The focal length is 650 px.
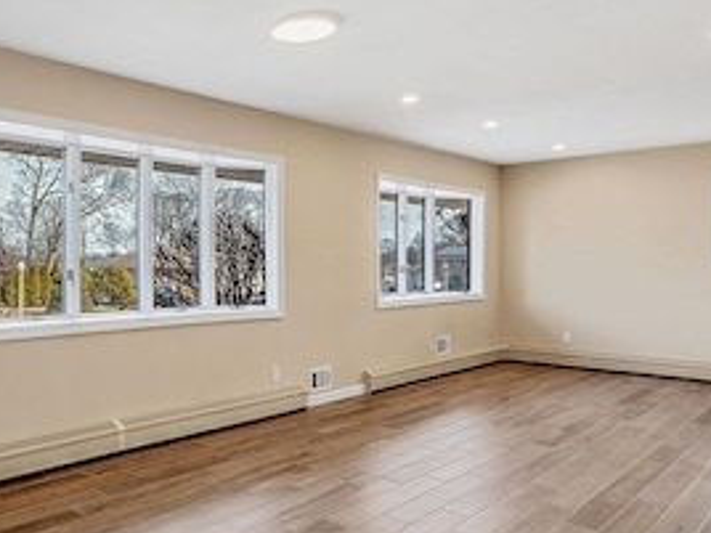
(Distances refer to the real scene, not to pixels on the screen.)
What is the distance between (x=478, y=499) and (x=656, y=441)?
201 cm

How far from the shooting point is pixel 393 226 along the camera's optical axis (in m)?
7.27

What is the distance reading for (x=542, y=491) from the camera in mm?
3921

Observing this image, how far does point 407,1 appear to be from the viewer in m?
3.25

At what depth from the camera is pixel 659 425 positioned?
18.5 ft

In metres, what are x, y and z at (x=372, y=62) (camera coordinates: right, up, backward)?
(0.05, 1.28, -4.19)

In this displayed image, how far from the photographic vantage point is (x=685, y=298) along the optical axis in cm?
778

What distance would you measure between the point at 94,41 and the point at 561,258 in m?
6.42

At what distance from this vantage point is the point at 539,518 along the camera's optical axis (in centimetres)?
351

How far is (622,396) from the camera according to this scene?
6.76 metres

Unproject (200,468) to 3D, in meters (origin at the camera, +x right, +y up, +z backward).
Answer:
(-0.99, -1.24, -3.90)

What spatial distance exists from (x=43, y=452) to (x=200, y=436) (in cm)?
127

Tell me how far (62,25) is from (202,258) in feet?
7.35

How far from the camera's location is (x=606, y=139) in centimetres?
728

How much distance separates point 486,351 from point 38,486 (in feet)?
19.8

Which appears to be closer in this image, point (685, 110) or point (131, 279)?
point (131, 279)

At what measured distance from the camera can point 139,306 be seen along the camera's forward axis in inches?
177

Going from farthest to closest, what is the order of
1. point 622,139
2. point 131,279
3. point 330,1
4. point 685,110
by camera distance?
point 622,139
point 685,110
point 131,279
point 330,1

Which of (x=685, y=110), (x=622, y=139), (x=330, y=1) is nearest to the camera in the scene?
(x=330, y=1)

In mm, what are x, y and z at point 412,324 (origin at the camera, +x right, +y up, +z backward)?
(490, -610, -7120)

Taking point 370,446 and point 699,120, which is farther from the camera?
point 699,120

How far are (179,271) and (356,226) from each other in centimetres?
200

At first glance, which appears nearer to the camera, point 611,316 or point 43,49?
point 43,49
